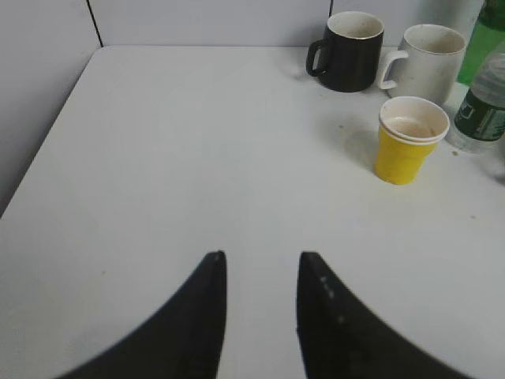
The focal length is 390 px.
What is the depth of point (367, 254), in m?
0.39
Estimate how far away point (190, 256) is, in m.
0.39
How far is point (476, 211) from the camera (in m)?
0.43
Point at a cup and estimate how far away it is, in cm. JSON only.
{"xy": [423, 69], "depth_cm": 51.9}
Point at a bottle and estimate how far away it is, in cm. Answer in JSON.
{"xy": [488, 35], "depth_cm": 54.0}
